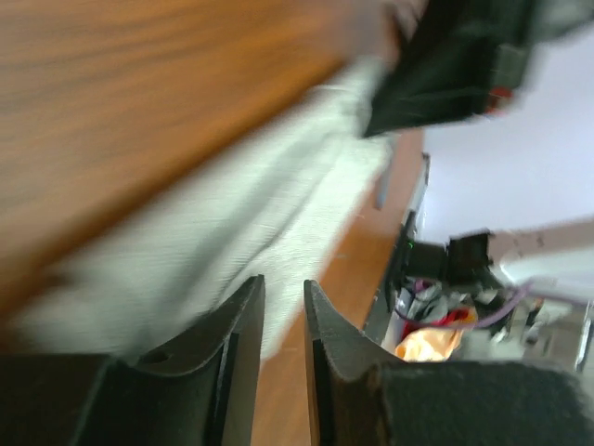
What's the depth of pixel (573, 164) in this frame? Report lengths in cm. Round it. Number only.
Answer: 68
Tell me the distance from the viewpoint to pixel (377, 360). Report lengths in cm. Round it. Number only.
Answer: 7
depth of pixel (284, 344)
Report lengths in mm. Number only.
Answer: 225
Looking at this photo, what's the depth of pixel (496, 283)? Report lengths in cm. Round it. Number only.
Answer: 50
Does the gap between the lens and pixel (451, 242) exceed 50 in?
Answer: no
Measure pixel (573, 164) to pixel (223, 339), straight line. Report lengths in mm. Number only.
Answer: 813
